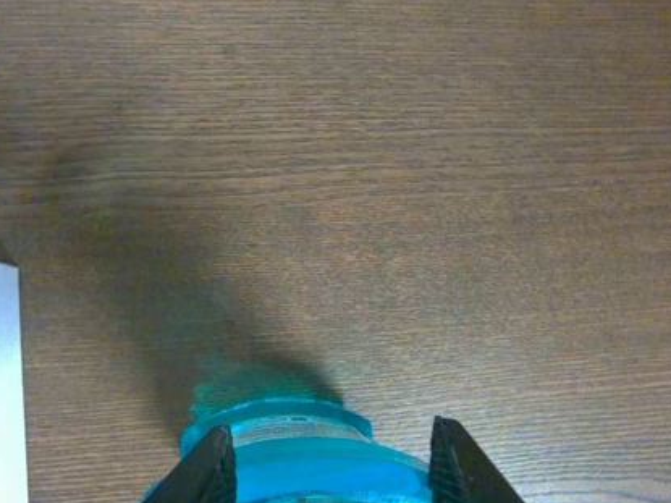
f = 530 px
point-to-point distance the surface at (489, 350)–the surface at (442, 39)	16.0 cm
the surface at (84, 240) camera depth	23.2 cm
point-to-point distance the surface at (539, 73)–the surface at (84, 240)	24.4 cm
